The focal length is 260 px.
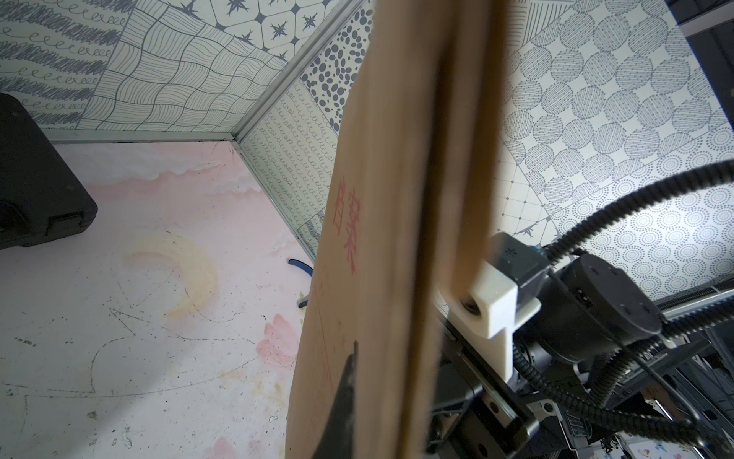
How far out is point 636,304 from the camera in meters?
0.176

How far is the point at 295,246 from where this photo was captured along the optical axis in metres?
0.759

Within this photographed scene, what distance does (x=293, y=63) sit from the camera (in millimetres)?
709

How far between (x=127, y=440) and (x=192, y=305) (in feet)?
0.594

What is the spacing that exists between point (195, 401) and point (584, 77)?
92.8 centimetres

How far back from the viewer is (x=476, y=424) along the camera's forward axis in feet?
0.535

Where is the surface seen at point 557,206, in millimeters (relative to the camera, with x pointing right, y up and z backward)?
(478, 39, -630)

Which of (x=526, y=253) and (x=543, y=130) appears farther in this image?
(x=543, y=130)

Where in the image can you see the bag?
(377, 238)

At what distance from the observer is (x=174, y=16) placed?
411mm

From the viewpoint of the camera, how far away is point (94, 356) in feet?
1.103

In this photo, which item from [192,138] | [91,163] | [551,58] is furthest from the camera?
[192,138]

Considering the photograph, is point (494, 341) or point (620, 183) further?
point (620, 183)

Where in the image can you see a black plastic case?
(36,179)

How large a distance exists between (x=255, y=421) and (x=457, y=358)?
1.444 ft

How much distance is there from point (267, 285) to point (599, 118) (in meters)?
0.823

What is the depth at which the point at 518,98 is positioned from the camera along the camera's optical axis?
59.5 cm

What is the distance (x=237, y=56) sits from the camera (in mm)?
569

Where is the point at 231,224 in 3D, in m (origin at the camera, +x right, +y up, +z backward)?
(-0.312, -0.003, -0.614)
